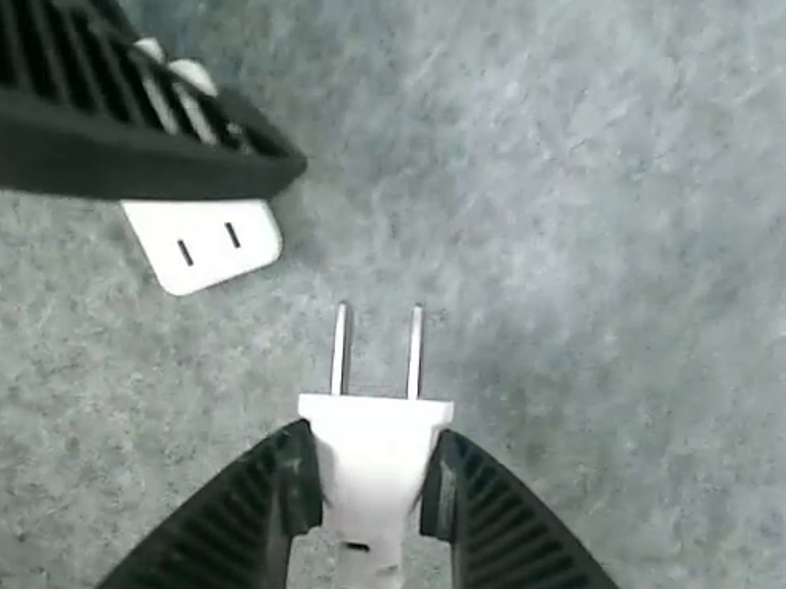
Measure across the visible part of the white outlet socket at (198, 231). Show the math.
Real size ≈ 3.1 cm
Edges: (145, 251), (269, 206)
Size in pixels = √((269 − 145)² + (251 − 206)²) = 132 px
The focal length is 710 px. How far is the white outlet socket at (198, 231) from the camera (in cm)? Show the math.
Distance from the camera = focal length × real size ÷ size in pixels = 710 × 3.1 ÷ 132 = 16.7 cm
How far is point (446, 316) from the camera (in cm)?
21.0
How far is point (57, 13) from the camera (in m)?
0.076
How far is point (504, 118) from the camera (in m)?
0.195
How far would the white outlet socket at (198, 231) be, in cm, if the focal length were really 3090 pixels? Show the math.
Distance from the camera = focal length × real size ÷ size in pixels = 3090 × 3.1 ÷ 132 = 72.6 cm
